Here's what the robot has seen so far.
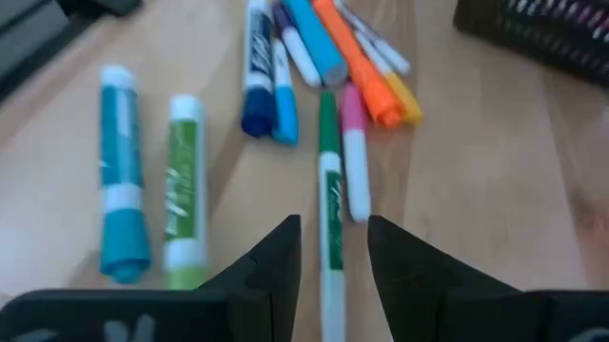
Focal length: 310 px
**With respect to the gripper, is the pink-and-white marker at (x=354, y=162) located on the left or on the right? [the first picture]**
right

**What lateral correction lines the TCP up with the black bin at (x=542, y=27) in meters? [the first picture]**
0.154 m to the right

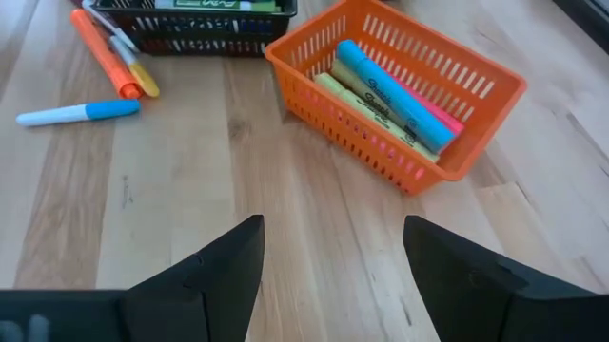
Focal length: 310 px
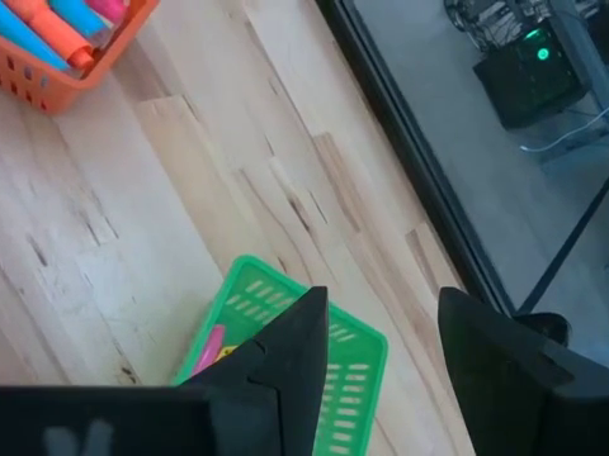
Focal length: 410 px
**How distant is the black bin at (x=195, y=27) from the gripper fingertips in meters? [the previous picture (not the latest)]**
0.231 m

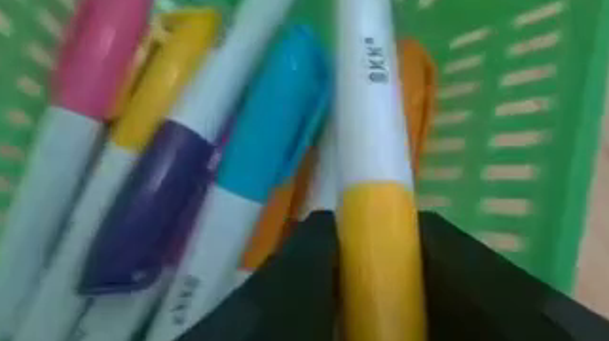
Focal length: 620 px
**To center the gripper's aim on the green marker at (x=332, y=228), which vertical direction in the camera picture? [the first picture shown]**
down

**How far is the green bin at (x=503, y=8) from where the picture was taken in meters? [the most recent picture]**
0.139 m

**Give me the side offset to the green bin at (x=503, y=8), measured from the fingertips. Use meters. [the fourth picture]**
0.032 m to the right

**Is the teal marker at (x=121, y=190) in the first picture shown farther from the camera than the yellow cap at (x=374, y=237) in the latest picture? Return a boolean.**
true

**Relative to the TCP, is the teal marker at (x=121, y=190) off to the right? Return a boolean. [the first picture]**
false

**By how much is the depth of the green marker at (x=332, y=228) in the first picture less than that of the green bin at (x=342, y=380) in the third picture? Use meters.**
0.125 m

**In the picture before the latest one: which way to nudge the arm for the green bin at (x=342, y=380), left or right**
left

